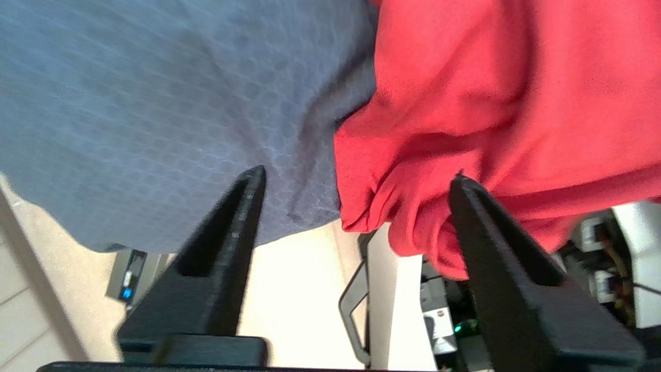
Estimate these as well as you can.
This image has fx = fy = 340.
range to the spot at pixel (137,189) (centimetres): 17
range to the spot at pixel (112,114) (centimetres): 15
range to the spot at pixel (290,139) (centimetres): 15
